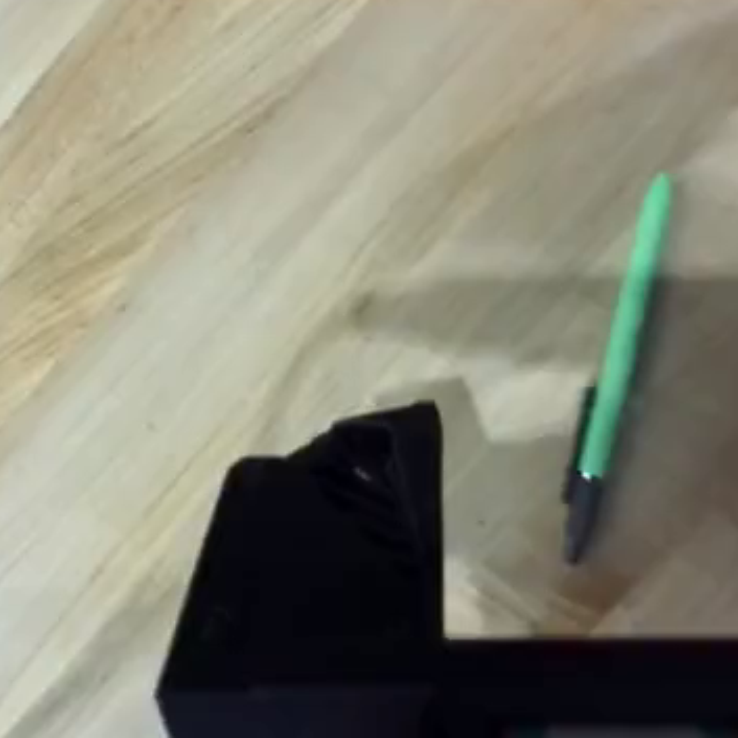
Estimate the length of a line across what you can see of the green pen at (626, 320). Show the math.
True size ~ 14.4 cm
Edge pixels: (564, 558), (664, 176)
Size in the image = sqrt((664 - 564)**2 + (558 - 176)**2) = 395 px
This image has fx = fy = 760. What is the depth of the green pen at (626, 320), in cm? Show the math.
Depth = focal length * true size / size in the image = 760 * 14.4 / 395 = 27.7 cm
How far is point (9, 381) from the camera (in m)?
0.322
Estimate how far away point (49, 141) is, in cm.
32.4
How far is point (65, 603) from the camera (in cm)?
31.3
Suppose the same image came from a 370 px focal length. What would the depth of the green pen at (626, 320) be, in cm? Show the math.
Depth = focal length * true size / size in the image = 370 * 14.4 / 395 = 13.5 cm
